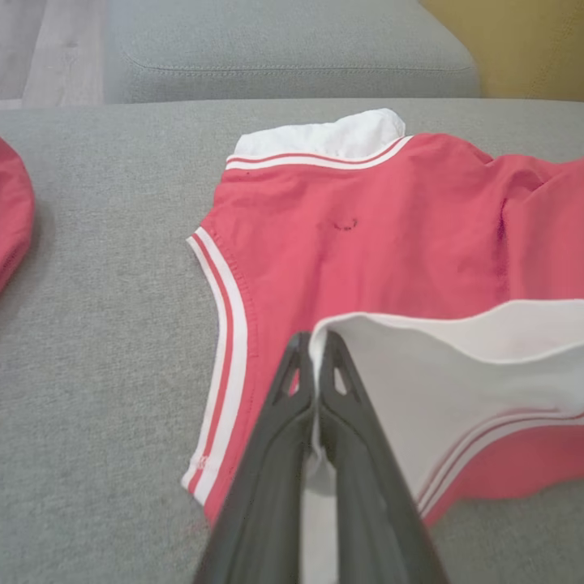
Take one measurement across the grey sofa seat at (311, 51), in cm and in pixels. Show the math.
Real span ≈ 54.6 cm
Edges: (105, 51), (467, 51)
Span in pixels = 467 - 105 = 362 px
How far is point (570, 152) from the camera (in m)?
0.372
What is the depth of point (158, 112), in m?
0.344
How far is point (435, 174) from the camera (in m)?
0.292
